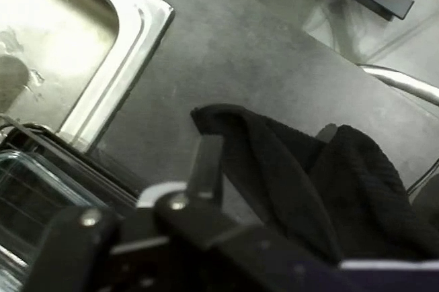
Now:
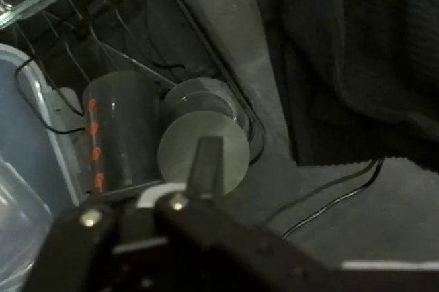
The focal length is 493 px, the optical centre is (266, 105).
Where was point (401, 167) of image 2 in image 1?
hidden
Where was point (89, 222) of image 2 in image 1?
on the gripper
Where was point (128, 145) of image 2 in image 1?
out of view
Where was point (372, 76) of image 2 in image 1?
[360, 239]
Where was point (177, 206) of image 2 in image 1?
on the gripper
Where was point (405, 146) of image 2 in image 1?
hidden
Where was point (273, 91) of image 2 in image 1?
hidden
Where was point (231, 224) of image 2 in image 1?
on the gripper
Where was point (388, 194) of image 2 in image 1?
out of view
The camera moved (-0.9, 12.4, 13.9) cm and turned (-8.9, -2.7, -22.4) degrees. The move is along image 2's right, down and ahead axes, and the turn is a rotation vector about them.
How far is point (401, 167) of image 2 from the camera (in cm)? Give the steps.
In image 1: hidden, so can't triangulate
Depth by eye ≈ 50.5 cm
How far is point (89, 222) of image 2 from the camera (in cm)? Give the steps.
In image 1: it moves with the camera, so can't triangulate
Depth by eye ≈ 10.4 cm
